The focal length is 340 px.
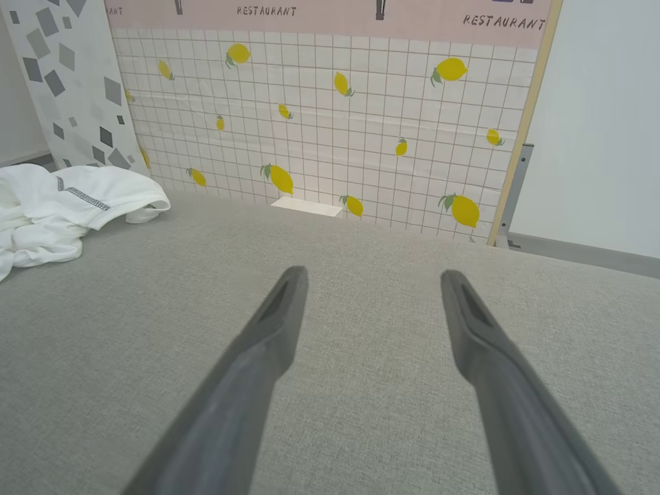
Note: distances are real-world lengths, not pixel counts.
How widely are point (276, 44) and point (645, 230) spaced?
118.4cm

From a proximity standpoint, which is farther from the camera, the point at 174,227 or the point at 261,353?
the point at 174,227

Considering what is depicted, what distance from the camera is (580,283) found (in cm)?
38.5

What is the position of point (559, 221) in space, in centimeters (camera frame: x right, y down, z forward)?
(71.5, -8.0, 98.8)

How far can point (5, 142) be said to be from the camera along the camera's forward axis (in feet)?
5.391

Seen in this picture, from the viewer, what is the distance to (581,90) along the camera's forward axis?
0.807m

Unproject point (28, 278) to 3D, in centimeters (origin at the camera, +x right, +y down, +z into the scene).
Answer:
(-33.1, 3.4, 39.3)

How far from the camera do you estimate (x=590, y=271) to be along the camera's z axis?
0.414 m

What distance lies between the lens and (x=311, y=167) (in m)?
1.045

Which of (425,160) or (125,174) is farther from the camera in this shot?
(425,160)

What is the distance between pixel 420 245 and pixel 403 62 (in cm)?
57.9

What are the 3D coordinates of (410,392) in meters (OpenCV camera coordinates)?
(0.063, 0.113, 0.259)

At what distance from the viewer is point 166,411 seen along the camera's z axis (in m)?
0.256

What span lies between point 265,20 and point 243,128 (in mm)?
306

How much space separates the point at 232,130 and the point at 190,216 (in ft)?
2.182

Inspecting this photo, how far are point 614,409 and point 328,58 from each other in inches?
35.91

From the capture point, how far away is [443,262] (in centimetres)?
41.3

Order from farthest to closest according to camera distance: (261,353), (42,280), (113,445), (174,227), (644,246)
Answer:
(644,246) > (174,227) > (42,280) > (113,445) > (261,353)

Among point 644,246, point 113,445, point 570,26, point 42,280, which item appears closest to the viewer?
point 113,445

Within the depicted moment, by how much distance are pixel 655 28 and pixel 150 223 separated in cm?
113.4

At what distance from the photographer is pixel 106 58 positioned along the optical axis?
3.707ft

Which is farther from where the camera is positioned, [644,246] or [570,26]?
[644,246]

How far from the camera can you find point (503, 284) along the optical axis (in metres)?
0.373
